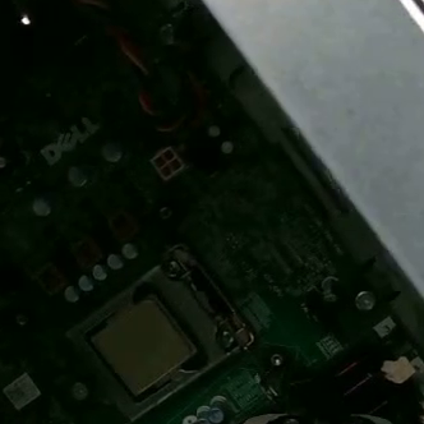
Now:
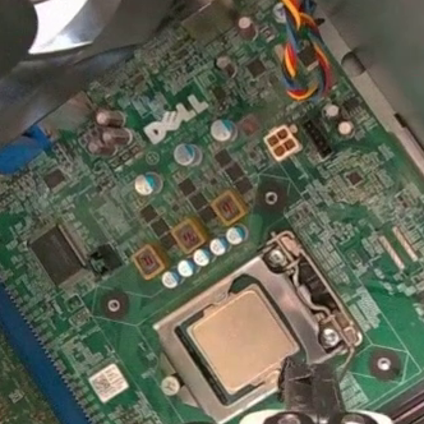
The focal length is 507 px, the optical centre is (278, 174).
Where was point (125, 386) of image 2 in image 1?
[38, 393]
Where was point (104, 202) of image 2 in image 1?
[6, 222]
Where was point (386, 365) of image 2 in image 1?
[278, 361]
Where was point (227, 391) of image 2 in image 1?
[136, 391]
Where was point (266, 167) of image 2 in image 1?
[159, 184]
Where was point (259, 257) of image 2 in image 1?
[158, 267]
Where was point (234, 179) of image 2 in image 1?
[129, 196]
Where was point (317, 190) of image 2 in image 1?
[208, 204]
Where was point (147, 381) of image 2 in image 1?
[58, 387]
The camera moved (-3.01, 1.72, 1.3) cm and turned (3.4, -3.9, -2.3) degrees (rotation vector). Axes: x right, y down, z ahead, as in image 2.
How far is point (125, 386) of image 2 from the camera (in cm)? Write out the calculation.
Match in image 1: (38, 393)
Lens distortion: small
Corrected for the turn = (38, 393) rotated by (-3.4, 3.9, 2.3) degrees = (64, 413)
Shift in x = 64 - 125 = -61 px
Pixels from centre = 64 - 278 = -214 px
Depth = (focal length * move right - pixels from centre * move ahead) / shift = (507 * (-3.01) - (-214) * 1.3) / (-61) = (-1526.07 - (-278.2)) / (-61) = -1247.87 / (-61) = 20.5 cm
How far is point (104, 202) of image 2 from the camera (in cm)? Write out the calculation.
Match in image 1: (6, 222)
Lens distortion: small
Corrected for the turn = (6, 222) rotated by (-3.4, 3.9, 2.3) degrees = (45, 240)
Shift in x = 45 - 104 = -59 px
Pixels from centre = 45 - 278 = -233 px
Depth = (focal length * move right - pixels from centre * move ahead) / shift = (507 * (-3.01) - (-233) * 1.3) / (-59) = (-1526.07 - (-302.9)) / (-59) = -1223.17 / (-59) = 20.7 cm
